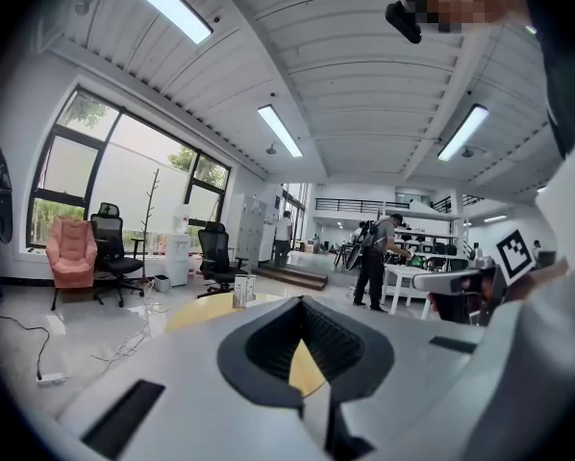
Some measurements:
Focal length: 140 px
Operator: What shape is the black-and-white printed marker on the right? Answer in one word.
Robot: Square
Operator: From pixel (x=362, y=111), how far is the container at (x=243, y=292)?
Robot: 2.46 m.
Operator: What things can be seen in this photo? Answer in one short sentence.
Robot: There is a pink armchair, black office chairs, a water dispenser, a bare thin plant, people, tables, windows, ceiling lights and a black-and-white marker.
Operator: Please tell me the depth of the container at (x=243, y=292) as seen from the camera.
Robot: 0.61 m.
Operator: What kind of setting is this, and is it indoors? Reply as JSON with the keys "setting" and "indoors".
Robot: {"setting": "open workspace", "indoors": true}
